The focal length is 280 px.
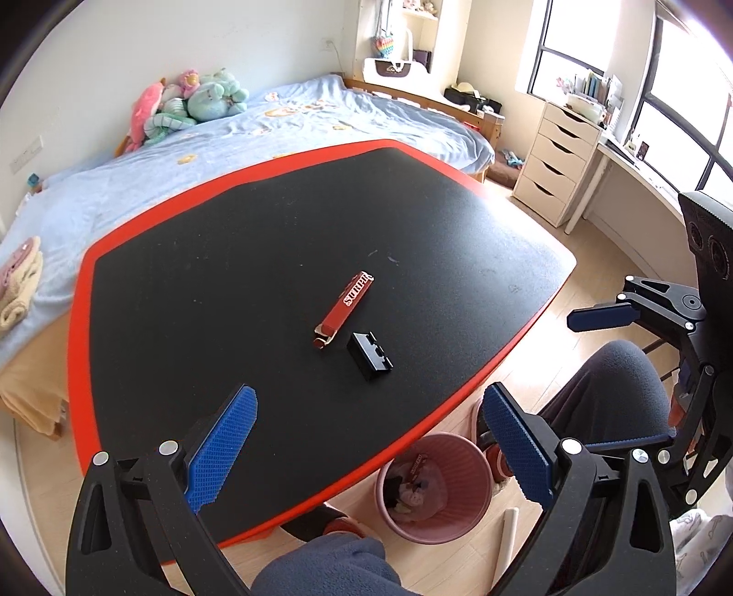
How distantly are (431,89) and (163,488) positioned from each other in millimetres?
2238

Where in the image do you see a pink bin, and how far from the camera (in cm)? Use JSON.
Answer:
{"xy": [435, 532], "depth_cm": 39.1}

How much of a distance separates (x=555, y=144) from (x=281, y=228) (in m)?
1.54

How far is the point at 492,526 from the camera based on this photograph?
19.63 inches

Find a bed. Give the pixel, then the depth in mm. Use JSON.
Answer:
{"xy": [229, 151], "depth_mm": 659}

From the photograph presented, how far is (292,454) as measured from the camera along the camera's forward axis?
0.19 m

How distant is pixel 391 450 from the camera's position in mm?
200

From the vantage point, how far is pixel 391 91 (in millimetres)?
1098

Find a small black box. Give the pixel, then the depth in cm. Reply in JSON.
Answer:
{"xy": [369, 357], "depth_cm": 23.0}

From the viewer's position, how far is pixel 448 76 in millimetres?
1528

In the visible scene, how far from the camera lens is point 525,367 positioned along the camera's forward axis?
30.90 inches

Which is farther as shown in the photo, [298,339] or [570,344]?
[570,344]

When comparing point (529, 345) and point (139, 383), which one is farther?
point (529, 345)

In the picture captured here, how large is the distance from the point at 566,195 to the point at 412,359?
154.8cm

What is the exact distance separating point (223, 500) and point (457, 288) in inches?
12.20

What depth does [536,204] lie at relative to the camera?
1.37m

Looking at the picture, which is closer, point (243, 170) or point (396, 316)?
point (396, 316)

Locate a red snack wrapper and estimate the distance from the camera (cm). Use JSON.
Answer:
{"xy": [343, 307], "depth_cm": 26.1}

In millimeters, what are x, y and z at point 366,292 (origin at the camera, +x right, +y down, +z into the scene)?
(-3, -19, 293)

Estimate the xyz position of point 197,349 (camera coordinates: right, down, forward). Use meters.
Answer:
(-0.166, 0.037, 0.234)

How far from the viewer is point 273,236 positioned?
1.101 feet
